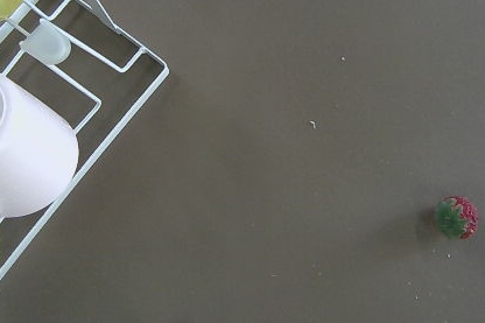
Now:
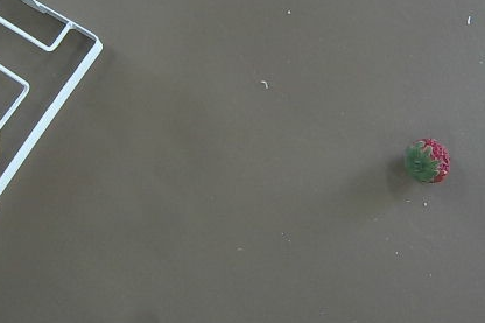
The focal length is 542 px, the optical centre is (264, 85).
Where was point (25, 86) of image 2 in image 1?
[97, 103]
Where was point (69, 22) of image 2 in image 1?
[142, 47]
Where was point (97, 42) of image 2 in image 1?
[165, 68]
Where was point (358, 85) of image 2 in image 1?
[399, 136]
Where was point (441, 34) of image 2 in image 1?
[484, 96]
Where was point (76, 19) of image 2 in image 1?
[148, 43]
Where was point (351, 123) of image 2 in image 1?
[389, 170]
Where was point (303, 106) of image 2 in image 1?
[346, 150]
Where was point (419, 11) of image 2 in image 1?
[465, 71]
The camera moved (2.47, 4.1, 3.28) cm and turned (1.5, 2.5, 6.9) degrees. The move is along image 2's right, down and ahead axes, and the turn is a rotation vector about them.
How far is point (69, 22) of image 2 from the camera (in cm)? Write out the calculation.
Match in image 1: (142, 47)
Lens distortion: small
Corrected for the turn = (142, 47) rotated by (-1.5, -2.5, -6.9) degrees = (114, 77)
Shift in y = 77 - 22 = 55 px
Pixels from centre = 77 - 85 = -8 px
Depth = (focal length × move down - pixels from centre × move ahead) / shift = (542 × 4.1 - (-8) × 3.28) / 55 = (2222.2 - (-26.24)) / 55 = 2248.44 / 55 = 40.9 cm
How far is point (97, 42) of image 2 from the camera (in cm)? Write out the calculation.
Match in image 1: (165, 68)
Lens distortion: small
Corrected for the turn = (165, 68) rotated by (-1.5, -2.5, -6.9) degrees = (140, 96)
Shift in y = 96 - 42 = 54 px
Pixels from centre = 96 - 85 = 11 px
Depth = (focal length × move down - pixels from centre × move ahead) / shift = (542 × 4.1 - 11 × 3.28) / 54 = (2222.2 - 36.08) / 54 = 2186.12 / 54 = 40.5 cm
